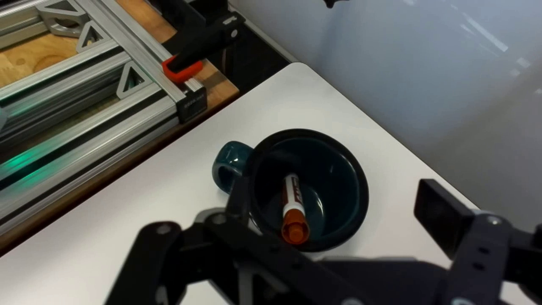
Input: Measure the spot at (402,84) to the red-black clamp at (184,70), straight line. Give it in millimetres.
Output: 831 millimetres
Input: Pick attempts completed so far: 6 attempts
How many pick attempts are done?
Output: 6 attempts
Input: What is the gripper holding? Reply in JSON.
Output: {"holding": null}
Input: nearer the camera? the spot at (402,84) or the marker at (293,199)
Output: The marker
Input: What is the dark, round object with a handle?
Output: It is a dark teal mug.
Input: Please tell me the depth of the red-black clamp at (184,70) as seen from the camera. Give it in millimetres.
Output: 329 millimetres
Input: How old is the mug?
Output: I can't tell the mug's age from a photo.
Input: Say which is nearer to the lens: the point at (520,81) or the point at (45,40).
Output: The point at (45,40)
